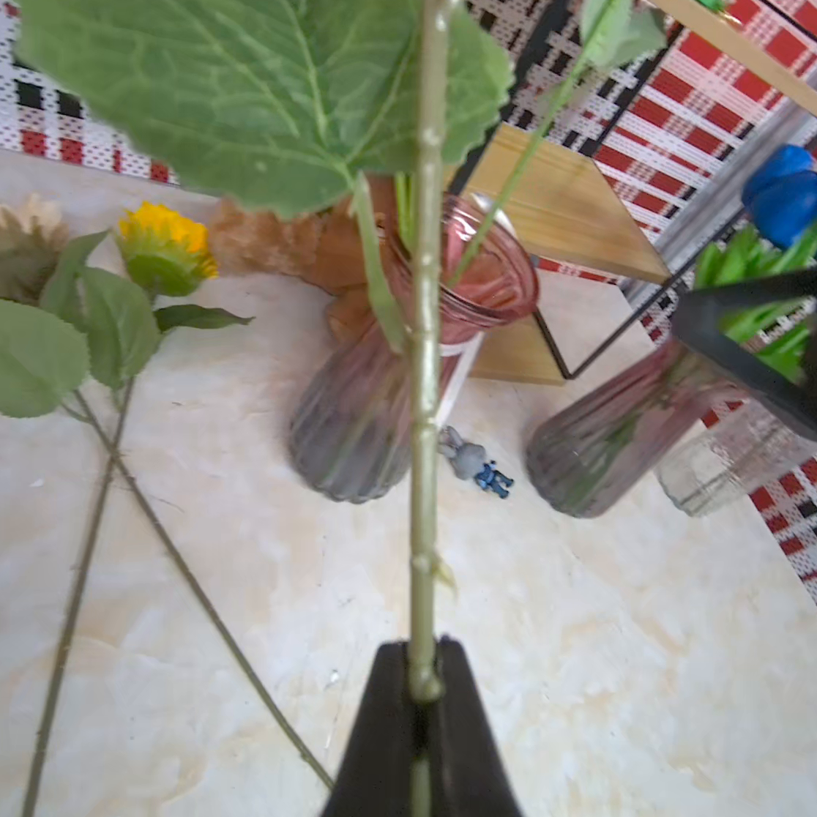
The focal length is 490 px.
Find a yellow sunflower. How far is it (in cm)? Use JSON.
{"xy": [162, 239], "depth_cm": 38.9}
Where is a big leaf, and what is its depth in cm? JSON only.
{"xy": [15, 349], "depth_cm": 32.0}
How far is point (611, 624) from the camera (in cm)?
44.9
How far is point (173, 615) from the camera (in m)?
0.304
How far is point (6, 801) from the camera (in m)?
0.232
